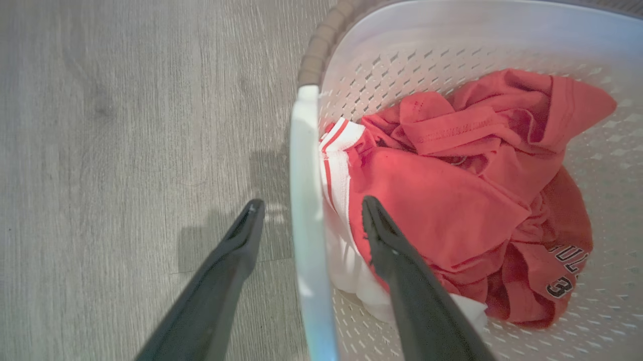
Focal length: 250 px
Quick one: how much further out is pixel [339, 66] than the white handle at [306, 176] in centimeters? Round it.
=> approximately 5cm
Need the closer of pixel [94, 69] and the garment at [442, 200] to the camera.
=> the garment at [442, 200]
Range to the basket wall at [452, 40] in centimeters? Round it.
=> approximately 16cm
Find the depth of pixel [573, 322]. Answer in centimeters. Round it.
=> approximately 18cm
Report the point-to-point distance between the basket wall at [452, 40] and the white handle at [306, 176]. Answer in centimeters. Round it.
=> approximately 15cm
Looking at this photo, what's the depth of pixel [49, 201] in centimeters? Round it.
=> approximately 22cm
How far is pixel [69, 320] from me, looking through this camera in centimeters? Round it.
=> approximately 21cm
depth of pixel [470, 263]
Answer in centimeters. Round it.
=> approximately 20cm
